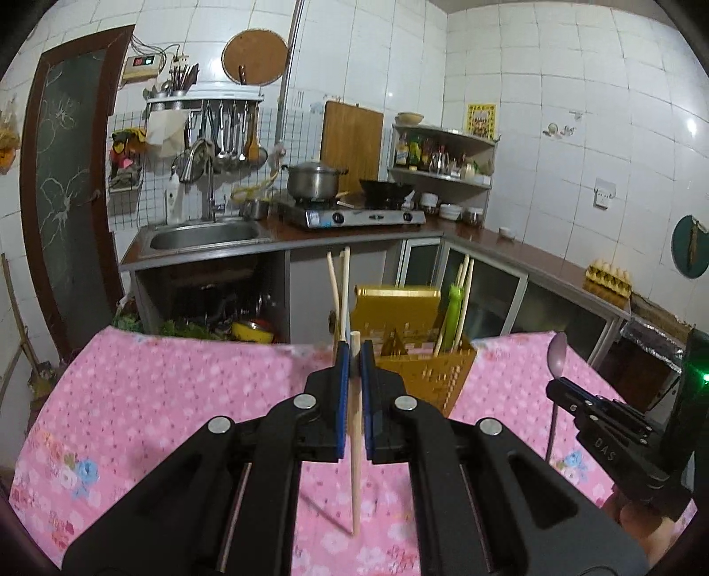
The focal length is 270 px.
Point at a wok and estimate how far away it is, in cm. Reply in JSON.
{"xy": [386, 188], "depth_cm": 136.0}
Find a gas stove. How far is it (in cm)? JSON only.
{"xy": [359, 215], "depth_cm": 119.4}
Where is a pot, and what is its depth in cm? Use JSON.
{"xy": [313, 180], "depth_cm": 115.1}
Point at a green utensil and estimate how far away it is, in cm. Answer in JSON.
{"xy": [453, 310], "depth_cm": 31.4}
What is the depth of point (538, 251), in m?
1.40
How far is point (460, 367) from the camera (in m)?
0.28
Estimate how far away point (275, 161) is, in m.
1.31
